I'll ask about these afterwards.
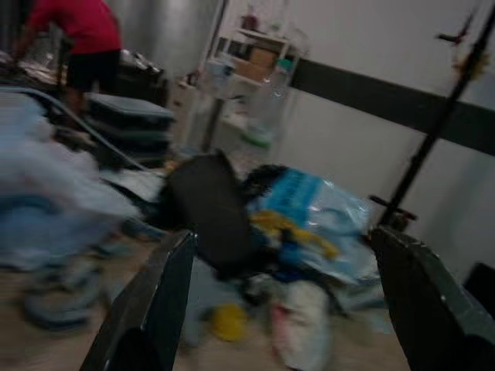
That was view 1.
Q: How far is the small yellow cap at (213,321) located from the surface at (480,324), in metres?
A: 0.26
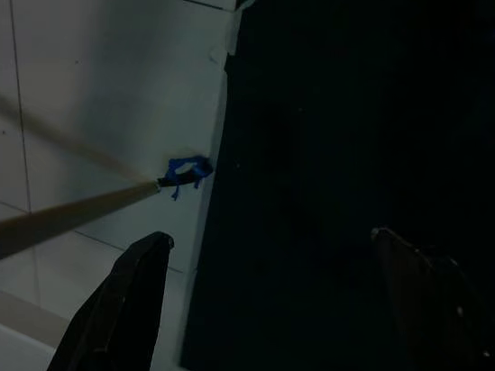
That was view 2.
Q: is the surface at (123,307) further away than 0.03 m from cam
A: yep
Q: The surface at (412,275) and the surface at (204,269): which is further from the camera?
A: surface at (204,269)
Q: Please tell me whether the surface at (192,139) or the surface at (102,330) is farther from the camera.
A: surface at (192,139)
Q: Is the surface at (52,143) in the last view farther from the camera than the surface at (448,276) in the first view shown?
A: yep
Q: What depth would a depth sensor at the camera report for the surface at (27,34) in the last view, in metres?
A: 0.77
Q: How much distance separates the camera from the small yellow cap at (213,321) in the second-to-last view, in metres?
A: 0.29
